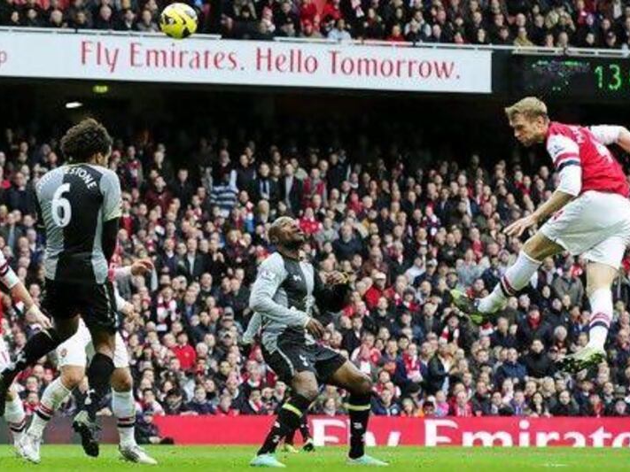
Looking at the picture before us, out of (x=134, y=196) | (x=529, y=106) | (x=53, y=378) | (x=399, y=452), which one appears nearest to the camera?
(x=529, y=106)

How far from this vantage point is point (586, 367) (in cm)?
1393

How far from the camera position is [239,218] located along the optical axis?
2865 cm

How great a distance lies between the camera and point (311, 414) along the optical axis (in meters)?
24.4

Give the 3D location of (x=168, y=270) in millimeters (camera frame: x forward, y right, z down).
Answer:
(26417, -2118, 501)

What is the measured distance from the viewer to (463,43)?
31.7 m

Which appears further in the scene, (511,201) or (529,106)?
(511,201)

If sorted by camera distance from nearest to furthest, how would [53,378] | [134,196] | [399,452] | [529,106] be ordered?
[529,106] → [399,452] → [53,378] → [134,196]

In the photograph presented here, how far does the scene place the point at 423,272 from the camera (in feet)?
94.1

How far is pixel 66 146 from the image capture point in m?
13.5

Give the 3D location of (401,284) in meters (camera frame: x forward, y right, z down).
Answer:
(27.65, 1.32, 0.74)

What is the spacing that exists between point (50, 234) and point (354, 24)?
1864 centimetres

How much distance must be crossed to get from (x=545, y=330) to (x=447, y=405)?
2683 mm

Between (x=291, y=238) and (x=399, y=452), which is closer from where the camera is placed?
(x=291, y=238)

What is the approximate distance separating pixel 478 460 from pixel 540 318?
11.7m

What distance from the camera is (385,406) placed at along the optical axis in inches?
987

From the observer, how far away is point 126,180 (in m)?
28.7

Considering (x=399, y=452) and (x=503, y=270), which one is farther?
(x=503, y=270)

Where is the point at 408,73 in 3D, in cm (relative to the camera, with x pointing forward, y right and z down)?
(3127, 160, -280)

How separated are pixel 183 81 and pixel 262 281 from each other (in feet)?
50.3

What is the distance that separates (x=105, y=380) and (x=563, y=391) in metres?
14.1

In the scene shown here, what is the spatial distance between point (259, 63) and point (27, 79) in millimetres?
3872

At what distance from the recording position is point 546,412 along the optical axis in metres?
26.3
